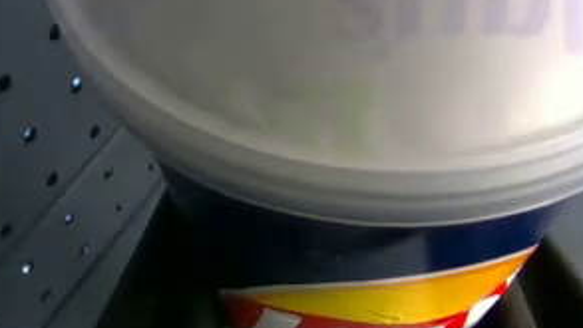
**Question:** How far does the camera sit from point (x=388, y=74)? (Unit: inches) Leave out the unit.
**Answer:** 2.1

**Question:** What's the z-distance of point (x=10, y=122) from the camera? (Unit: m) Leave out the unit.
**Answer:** 0.207

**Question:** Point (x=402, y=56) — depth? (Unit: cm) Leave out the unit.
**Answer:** 5.4

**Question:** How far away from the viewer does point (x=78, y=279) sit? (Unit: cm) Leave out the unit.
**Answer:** 26.9

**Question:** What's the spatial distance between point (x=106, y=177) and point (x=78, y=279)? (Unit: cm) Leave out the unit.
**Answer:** 4.4

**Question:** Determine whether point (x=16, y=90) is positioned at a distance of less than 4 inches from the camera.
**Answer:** No

